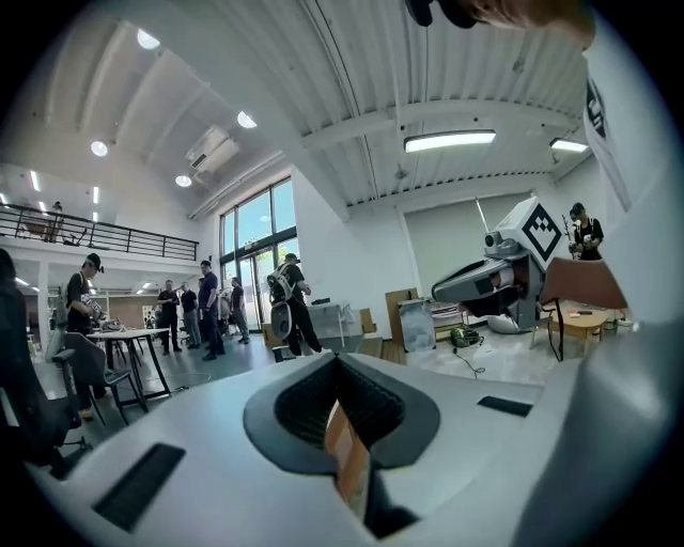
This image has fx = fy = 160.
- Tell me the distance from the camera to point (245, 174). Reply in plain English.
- In camera coordinates, point (245, 174) has a depth of 3.85m.
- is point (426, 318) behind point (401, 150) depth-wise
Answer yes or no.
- Yes.
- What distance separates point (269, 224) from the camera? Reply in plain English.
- In this image, the depth of point (269, 224) is roughly 4.25m.
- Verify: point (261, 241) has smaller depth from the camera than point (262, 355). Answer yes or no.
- No.
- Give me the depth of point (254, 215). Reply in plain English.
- Judging by eye, point (254, 215) is 4.49m from the camera.
